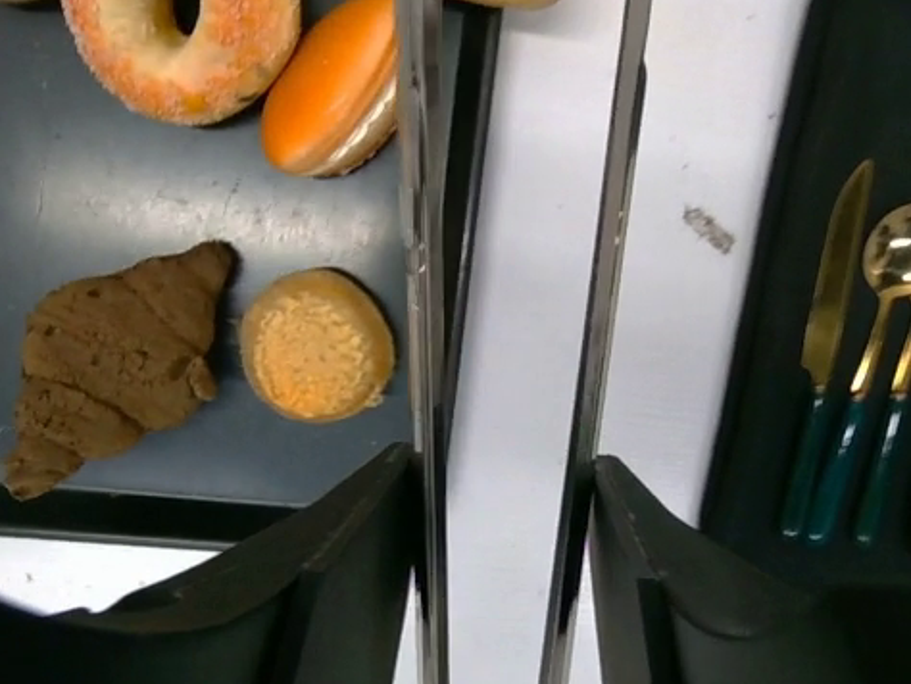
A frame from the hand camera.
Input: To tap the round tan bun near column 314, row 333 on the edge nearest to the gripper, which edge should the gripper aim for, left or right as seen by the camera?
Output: right
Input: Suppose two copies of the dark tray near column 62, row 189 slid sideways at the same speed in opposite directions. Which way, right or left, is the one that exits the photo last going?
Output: right
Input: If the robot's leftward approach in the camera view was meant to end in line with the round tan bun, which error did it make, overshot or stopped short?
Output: stopped short
